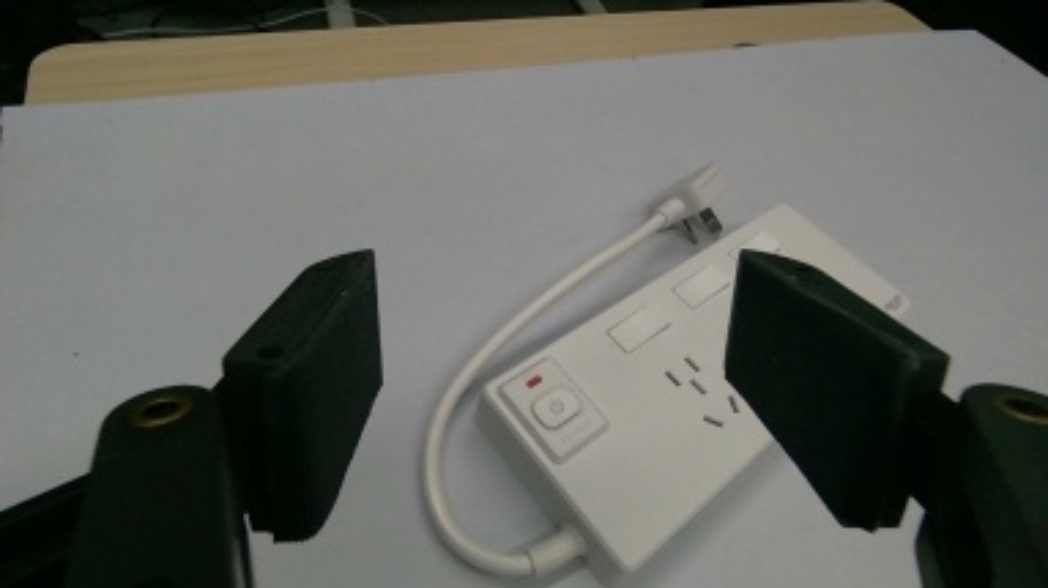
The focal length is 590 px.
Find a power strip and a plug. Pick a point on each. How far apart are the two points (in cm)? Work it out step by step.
Power strip: pixel (617, 417), depth ≈ 23.4 cm
Plug: pixel (699, 187), depth ≈ 30.9 cm
Offset in the image plane ≈ 11.8 cm
Depth offset = 30.9 − 23.4 = 7.5 cm
Distance = √(offset in the image plane² + depth offset²) = √(11.8² + 7.5²) = 14.0 cm
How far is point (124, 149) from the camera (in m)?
0.318
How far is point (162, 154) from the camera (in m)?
0.320
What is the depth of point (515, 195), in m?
0.339
